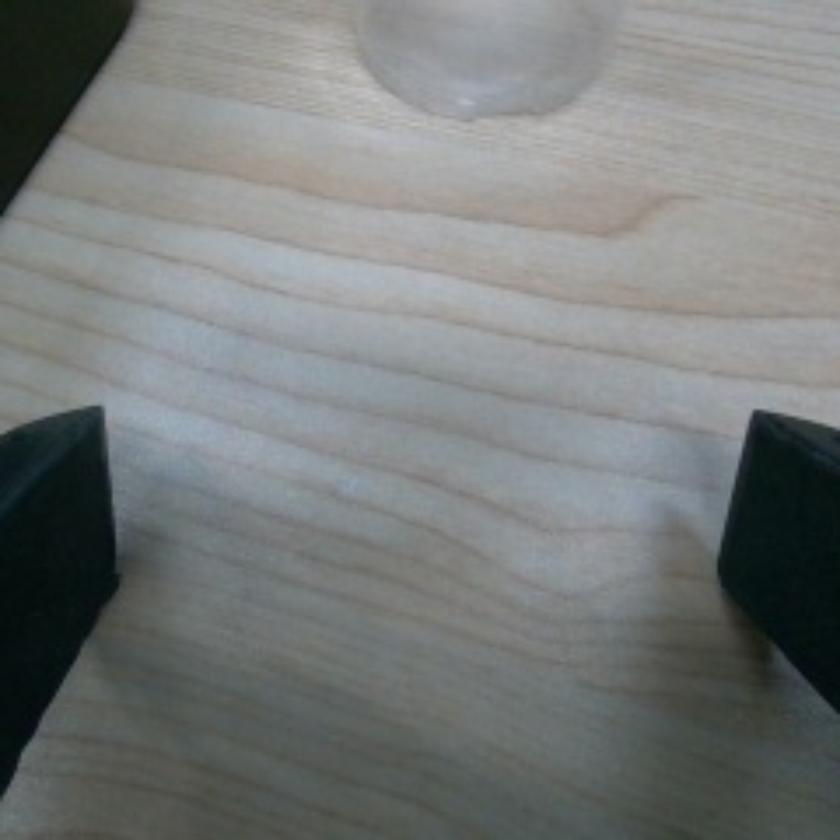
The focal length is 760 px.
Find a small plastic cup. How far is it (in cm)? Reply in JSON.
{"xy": [474, 61], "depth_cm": 14.6}
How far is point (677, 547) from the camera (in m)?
0.10
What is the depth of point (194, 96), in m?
0.14
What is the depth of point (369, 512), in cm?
10.4
